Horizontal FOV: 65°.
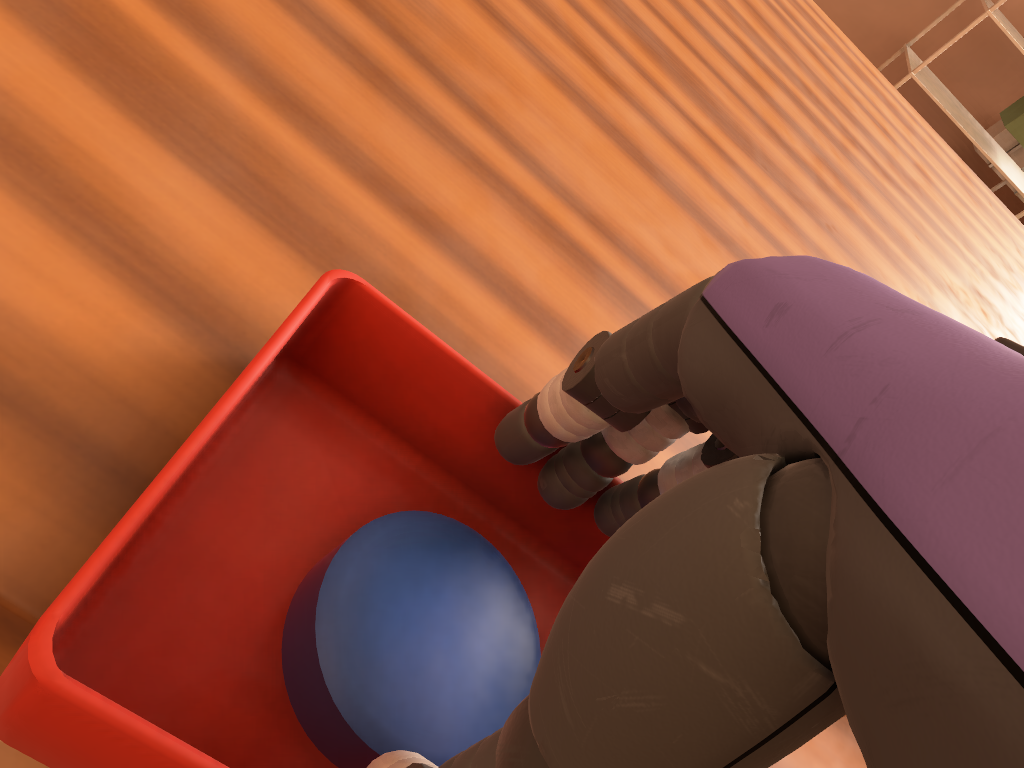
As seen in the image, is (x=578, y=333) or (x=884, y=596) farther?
(x=578, y=333)

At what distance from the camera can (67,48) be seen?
0.766 feet

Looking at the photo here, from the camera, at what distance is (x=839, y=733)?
28.9 cm

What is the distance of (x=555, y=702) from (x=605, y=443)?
102mm

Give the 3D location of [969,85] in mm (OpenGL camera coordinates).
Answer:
(2204, 1438, -3865)

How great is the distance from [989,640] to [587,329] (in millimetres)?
267

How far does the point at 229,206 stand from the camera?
0.789 feet

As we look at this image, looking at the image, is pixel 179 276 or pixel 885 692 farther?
pixel 179 276

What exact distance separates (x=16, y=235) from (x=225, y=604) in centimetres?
10.4

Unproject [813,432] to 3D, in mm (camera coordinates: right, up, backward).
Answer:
(32, -5, -84)

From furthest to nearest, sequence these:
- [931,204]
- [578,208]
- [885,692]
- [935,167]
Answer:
[935,167]
[931,204]
[578,208]
[885,692]

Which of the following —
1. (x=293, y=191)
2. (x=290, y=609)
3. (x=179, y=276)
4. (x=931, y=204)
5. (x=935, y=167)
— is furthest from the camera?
(x=935, y=167)

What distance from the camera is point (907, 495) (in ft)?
0.220

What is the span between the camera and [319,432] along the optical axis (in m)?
0.215

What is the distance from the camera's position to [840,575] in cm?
7.0

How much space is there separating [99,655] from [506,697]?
3.40 inches

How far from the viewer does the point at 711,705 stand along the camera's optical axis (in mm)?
81

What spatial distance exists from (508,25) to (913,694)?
0.409 meters

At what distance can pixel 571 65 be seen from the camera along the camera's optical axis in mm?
432

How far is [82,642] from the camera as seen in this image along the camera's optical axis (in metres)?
0.158

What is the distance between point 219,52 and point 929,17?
170.33 inches

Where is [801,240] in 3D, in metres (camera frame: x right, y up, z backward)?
(0.183, 0.091, -0.508)

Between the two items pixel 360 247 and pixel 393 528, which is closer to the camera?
pixel 393 528
